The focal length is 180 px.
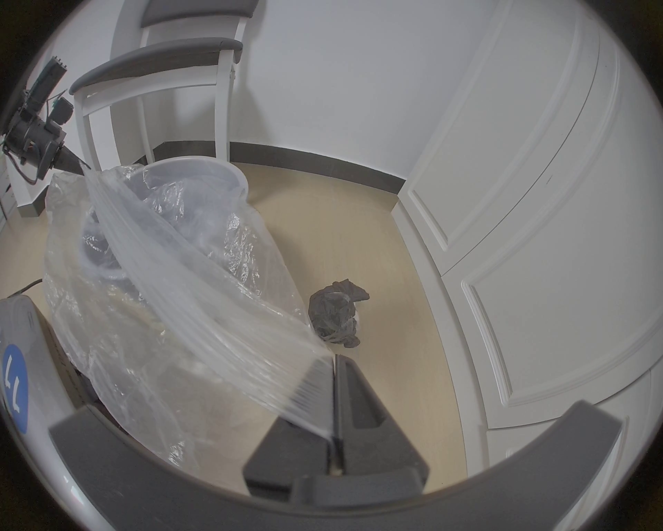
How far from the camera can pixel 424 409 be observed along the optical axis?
0.306 metres

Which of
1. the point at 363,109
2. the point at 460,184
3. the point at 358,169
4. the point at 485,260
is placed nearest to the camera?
the point at 485,260

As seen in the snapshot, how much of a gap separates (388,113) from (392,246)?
0.557m

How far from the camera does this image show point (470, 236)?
365 mm

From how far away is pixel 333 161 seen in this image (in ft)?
2.442

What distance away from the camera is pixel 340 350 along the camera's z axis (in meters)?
0.340

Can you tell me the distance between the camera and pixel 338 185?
2.538 feet

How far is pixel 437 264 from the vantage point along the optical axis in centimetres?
46.4

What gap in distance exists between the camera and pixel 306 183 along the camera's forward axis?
2.318 ft

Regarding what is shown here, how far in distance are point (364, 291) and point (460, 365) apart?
0.347 m

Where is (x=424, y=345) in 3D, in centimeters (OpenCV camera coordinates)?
(24.2, 20.5, 40.9)

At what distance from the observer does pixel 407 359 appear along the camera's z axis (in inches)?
14.74

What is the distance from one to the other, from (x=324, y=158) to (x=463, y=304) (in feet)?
2.508

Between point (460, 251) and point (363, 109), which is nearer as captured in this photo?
point (460, 251)

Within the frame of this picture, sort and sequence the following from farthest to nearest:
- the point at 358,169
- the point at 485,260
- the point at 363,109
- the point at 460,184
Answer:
the point at 358,169, the point at 363,109, the point at 460,184, the point at 485,260

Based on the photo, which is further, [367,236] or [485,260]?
[367,236]

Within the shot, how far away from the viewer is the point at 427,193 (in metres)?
0.517

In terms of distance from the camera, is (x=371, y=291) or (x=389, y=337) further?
(x=371, y=291)

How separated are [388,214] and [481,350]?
61.1cm

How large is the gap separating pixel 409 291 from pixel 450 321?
14.5cm

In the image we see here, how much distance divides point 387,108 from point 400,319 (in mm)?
789

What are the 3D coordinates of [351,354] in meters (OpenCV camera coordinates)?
(0.042, 0.181, 0.345)

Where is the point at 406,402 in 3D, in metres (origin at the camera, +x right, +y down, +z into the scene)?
(0.163, 0.292, 0.311)
